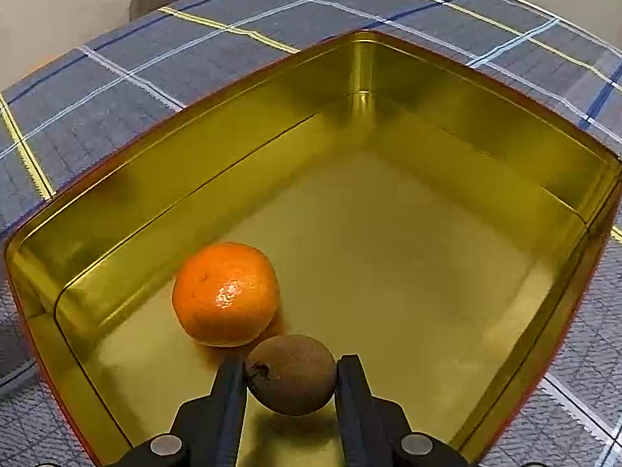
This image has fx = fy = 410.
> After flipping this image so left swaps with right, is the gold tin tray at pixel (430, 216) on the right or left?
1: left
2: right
1
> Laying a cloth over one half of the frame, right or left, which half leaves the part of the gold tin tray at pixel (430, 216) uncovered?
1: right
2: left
2
